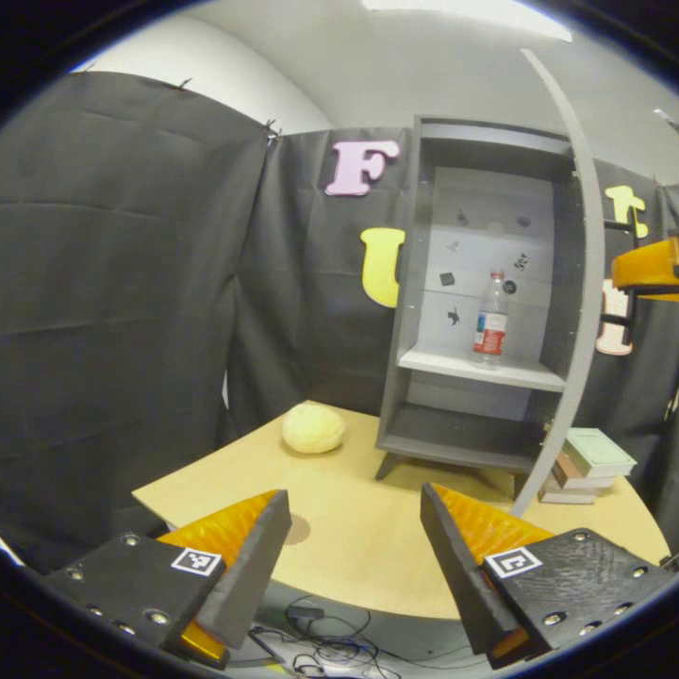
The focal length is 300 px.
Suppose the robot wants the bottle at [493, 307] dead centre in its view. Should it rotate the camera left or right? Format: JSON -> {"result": "right"}
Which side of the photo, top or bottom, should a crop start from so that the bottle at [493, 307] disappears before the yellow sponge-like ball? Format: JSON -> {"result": "top"}
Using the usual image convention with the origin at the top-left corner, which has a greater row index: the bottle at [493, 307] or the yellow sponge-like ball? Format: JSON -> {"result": "the yellow sponge-like ball"}
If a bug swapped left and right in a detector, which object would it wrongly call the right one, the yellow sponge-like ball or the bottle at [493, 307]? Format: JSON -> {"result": "the yellow sponge-like ball"}
